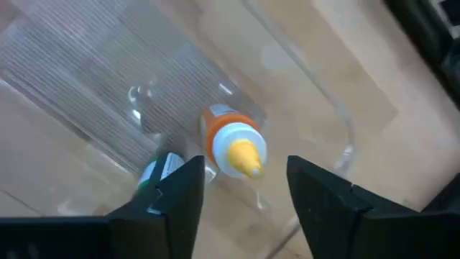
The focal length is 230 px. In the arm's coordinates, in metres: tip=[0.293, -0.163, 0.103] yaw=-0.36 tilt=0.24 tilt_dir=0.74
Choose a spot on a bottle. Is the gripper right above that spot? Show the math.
Bottle: pixel (233, 141)
Spot straight below the gripper: (242, 155)
Error right in the picture ≈ -0.004 m
Error up in the picture ≈ 0.007 m
Picture right, in the arm's axes = (cos(yaw), sin(yaw)) = (cos(-0.36), sin(-0.36)) = (0.936, -0.352)
Picture up, in the arm's axes = (-sin(yaw), cos(yaw)) = (0.352, 0.936)
Move = error right × picture right + error up × picture up = -0.004 × (0.936, -0.352) + 0.007 × (0.352, 0.936) = (-0.001, 0.008) m
Goal = tip + move = (0.293, -0.163) + (-0.001, 0.008) = (0.292, -0.155) m
Length of the move = √((-0.001)² + 0.008²) = 0.008 m
Lined up (within 0.02 m)? 0.008 < 0.02, so yes
